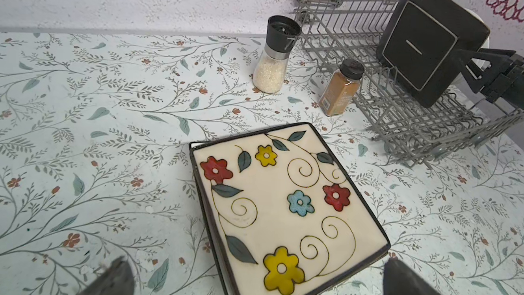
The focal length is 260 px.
How far to the left or right of where the gripper is pointing is the orange spice jar? Report lengths in cm.
15.7 centimetres to the right

camera to the orange spice jar distance pls
Report lengths in cm.
49.0 centimetres

Please say distance from gripper finger tip until the flowered cream plate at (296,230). Report lengths in cm.
25.7 centimetres

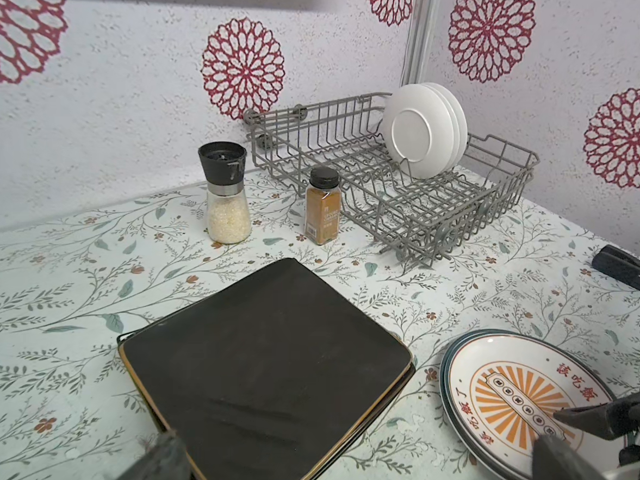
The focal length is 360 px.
How far to the left or right of where the gripper is pointing is the round white plate at (509,379)? Report lengths in cm.
16.9 centimetres to the right

camera to the round white plate at (509,379) distance pls
Report lengths in cm.
41.5 centimetres

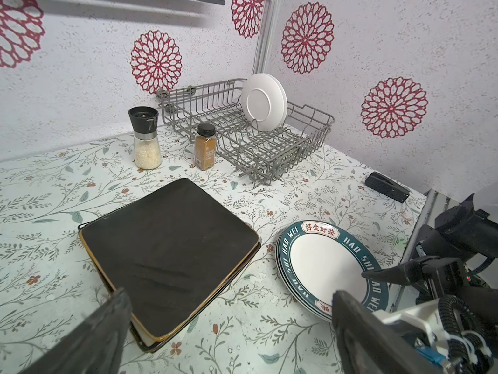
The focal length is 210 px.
How far to the left or right of where the gripper is pointing is the frontmost white plate at (322,257)? Report lengths in cm.
16.9 centimetres to the right

camera to the frontmost white plate at (322,257) distance pls
Report lengths in cm.
39.5 centimetres

